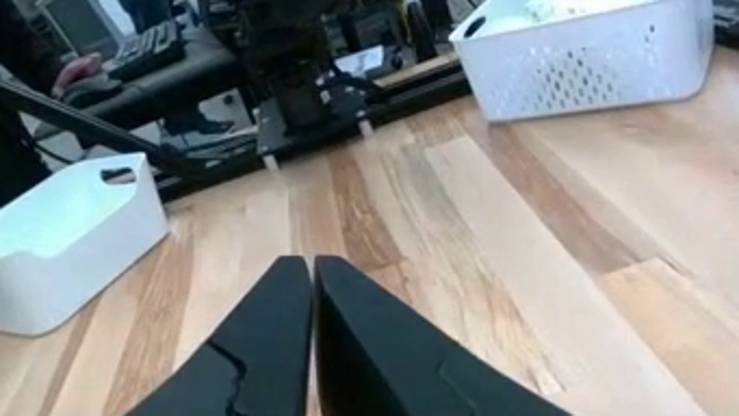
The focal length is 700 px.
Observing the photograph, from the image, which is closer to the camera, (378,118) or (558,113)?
(558,113)

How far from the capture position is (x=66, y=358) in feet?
1.694

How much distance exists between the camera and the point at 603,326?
0.383 meters

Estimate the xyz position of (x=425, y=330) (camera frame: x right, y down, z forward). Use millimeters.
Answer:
(6, 14, 82)

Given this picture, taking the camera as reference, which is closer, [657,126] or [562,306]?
[562,306]

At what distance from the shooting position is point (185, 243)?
64.7cm

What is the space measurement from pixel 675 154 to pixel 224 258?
13.53 inches

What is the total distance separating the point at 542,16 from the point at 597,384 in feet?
1.553

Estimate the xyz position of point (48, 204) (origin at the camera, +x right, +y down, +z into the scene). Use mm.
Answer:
(-331, -2, 686)

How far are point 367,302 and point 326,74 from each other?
0.697m

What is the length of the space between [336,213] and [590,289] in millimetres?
242

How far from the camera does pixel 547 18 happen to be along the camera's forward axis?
0.729 meters

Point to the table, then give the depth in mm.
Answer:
(460, 248), 491 mm

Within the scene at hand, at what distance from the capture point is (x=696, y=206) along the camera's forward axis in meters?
0.452

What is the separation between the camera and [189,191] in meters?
0.764

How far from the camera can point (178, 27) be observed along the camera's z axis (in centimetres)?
128.7

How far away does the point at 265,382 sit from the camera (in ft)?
0.218

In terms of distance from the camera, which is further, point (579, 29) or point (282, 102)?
point (282, 102)
